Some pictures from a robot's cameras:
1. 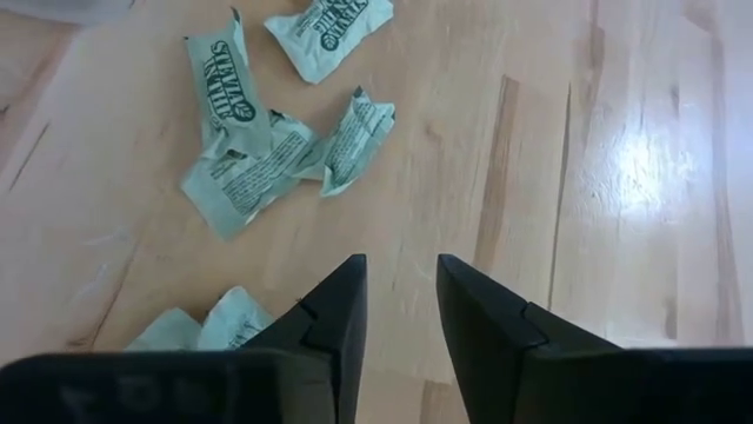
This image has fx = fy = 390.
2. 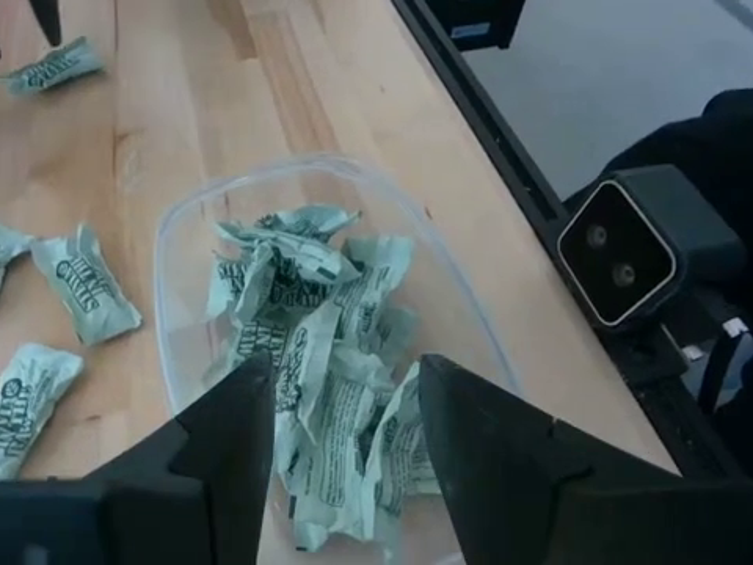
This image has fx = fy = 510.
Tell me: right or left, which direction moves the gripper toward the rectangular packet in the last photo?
left

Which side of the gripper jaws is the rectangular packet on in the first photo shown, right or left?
left

